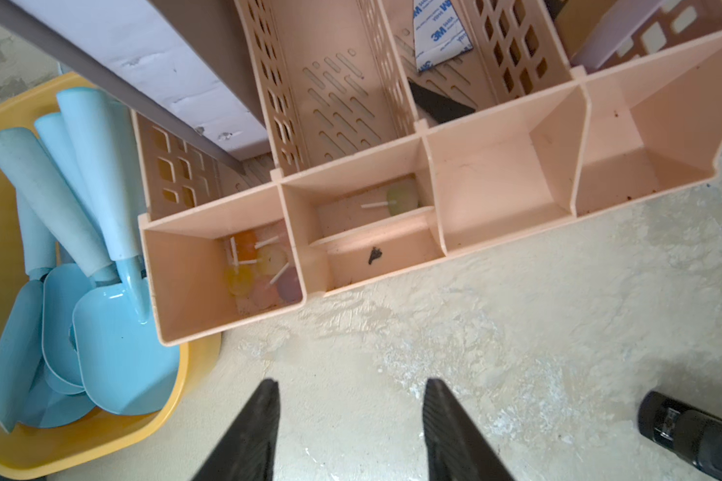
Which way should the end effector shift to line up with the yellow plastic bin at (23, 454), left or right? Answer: left
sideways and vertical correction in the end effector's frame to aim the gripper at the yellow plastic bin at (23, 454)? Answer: left by 218 millimetres, then down by 139 millimetres
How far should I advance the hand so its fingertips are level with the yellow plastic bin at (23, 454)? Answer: around 65 millimetres
